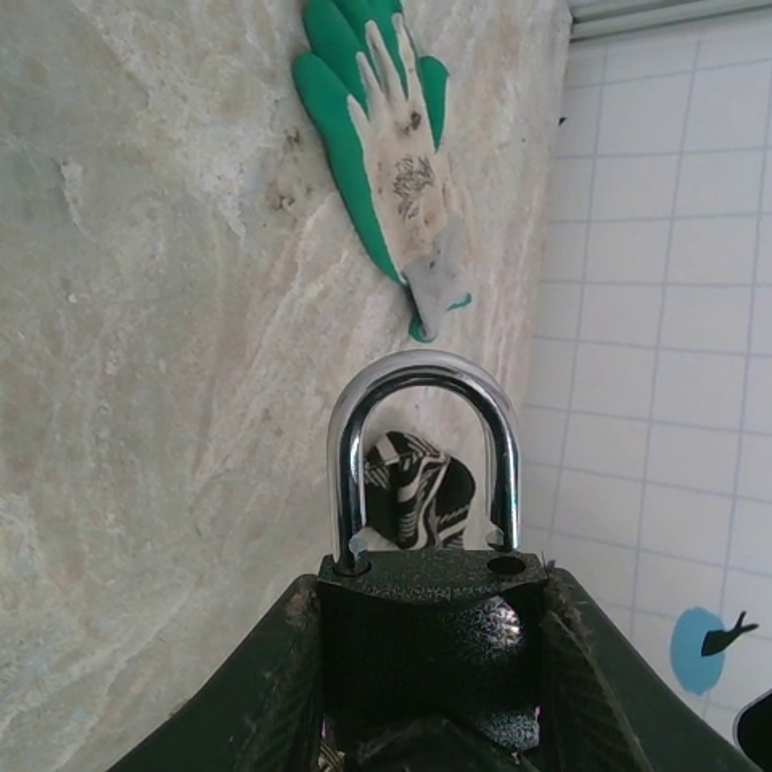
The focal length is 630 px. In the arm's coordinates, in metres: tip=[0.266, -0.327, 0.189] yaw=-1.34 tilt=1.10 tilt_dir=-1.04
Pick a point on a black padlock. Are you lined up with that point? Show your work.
Black padlock: at (422, 620)
Spot straight below the gripper: (428, 606)
Gap right in the image ~ -0.005 m
Gap up in the image ~ 0.001 m
Image right, in the arm's axes = (cos(yaw), sin(yaw)) = (cos(-1.34), sin(-1.34)) = (0.229, -0.973)
Image up, in the arm's axes = (-sin(yaw), cos(yaw)) = (0.973, 0.229)
Move = gap right * image right + gap up * image up = -0.005 * (0.229, -0.973) + 0.001 * (0.973, 0.229) = (0.000, 0.005) m
Goal = tip + move = (0.266, -0.327) + (0.000, 0.005) = (0.266, -0.322) m
Length of the move = sqrt(0.000**2 + 0.005**2) = 0.005 m
Lined up (within 0.02 m)? 0.005 < 0.02, so yes
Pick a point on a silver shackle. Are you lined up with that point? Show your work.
Silver shackle: at (422, 373)
Spot straight below the gripper: (428, 606)
Gap right in the image ~ 0.009 m
Gap up in the image ~ 0.034 m
Image right, in the arm's axes = (cos(yaw), sin(yaw)) = (cos(-1.34), sin(-1.34)) = (0.229, -0.973)
Image up, in the arm's axes = (-sin(yaw), cos(yaw)) = (0.973, 0.229)
Move = gap right * image right + gap up * image up = 0.009 * (0.229, -0.973) + 0.034 * (0.973, 0.229) = (0.035, -0.001) m
Goal = tip + move = (0.266, -0.327) + (0.035, -0.001) = (0.301, -0.328) m
Length of the move = sqrt(0.035**2 + (-0.001)**2) = 0.035 m
Lined up (within 0.02 m)? 0.035 >= 0.02, so no
